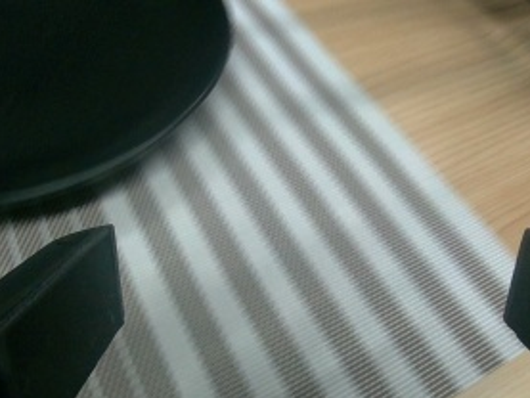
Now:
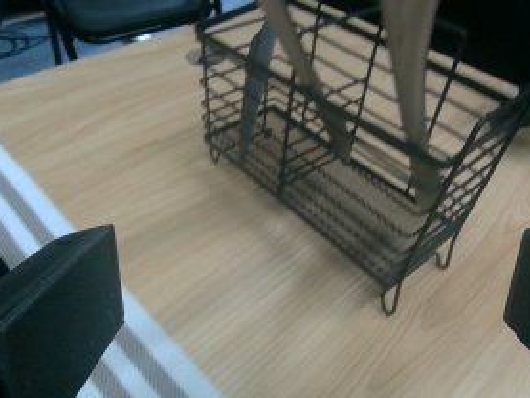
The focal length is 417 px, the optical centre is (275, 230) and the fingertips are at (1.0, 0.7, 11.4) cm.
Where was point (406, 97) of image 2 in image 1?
out of view
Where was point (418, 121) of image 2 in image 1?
out of view
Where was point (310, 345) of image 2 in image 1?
out of view
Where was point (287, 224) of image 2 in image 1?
[510, 30]
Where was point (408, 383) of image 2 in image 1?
out of view
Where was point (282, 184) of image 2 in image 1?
out of view
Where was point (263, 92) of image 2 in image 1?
out of view
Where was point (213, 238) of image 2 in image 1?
[421, 25]
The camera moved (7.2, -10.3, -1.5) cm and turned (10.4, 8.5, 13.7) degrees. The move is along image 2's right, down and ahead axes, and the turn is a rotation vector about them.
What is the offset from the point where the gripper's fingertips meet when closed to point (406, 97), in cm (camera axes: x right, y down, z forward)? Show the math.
Same point in image 1: out of view, so can't triangulate
Depth ≈ 15.4 cm
Right of the camera = (x − centre x) × depth ÷ focal length = (406 − 275) × 15.4 ÷ 417 = 4.8 cm
Down from the camera = (y − centre y) × depth ÷ focal length = (97 − 230) × 15.4 ÷ 417 = -4.9 cm
From the fingertips = (right, down, depth) − fingertips = (4.8, -4.9, 15.4) − (1.0, 0.7, 11.4) = (3.8, -5.6, 4.0) cm
Is that point where the fingertips would close? no
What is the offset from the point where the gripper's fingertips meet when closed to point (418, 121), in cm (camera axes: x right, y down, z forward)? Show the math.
Same point in image 1: out of view, so can't triangulate
Depth ≈ 17.1 cm
Right of the camera = (x − centre x) × depth ÷ focal length = (418 − 275) × 17.1 ÷ 417 = 5.9 cm
Down from the camera = (y − centre y) × depth ÷ focal length = (121 − 230) × 17.1 ÷ 417 = -4.5 cm
From the fingertips = (right, down, depth) − fingertips = (5.9, -4.5, 17.1) − (1.0, 0.7, 11.4) = (4.9, -5.2, 5.7) cm
Is that point where the fingertips would close? no
